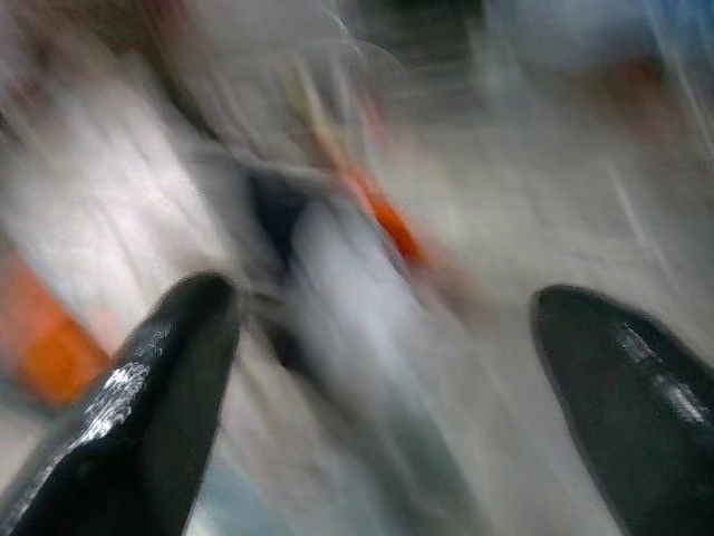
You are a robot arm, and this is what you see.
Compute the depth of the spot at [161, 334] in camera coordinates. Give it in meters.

0.067 m

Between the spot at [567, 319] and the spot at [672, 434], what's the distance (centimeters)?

2.9 cm

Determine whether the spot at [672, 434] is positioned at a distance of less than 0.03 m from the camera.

No

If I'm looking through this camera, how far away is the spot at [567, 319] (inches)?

3.4 in

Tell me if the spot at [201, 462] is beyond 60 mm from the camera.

Yes

